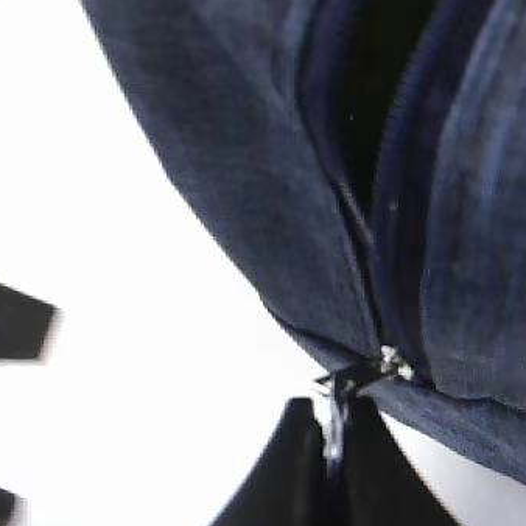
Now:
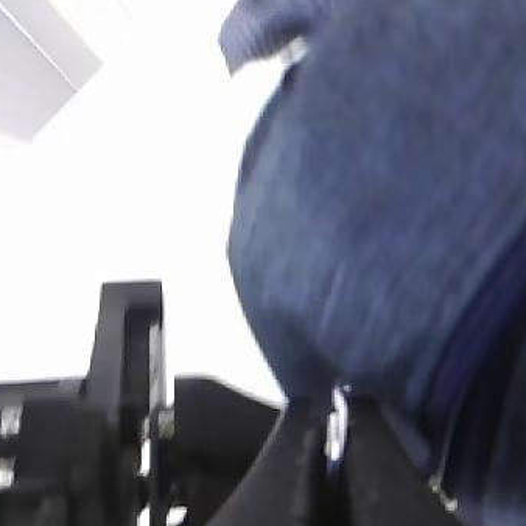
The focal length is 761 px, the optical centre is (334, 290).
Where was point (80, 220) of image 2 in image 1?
[8, 107]
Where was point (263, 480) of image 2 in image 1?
on the gripper
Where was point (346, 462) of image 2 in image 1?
on the gripper
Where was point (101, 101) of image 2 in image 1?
out of view
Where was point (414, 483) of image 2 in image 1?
on the gripper
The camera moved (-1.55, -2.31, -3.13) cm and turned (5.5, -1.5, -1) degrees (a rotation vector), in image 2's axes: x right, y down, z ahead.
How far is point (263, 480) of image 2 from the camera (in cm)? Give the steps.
Same point in image 1: it moves with the camera, so can't triangulate
Depth ≈ 9.1 cm
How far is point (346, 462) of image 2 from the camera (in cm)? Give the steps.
Same point in image 1: it moves with the camera, so can't triangulate
Depth ≈ 9.6 cm
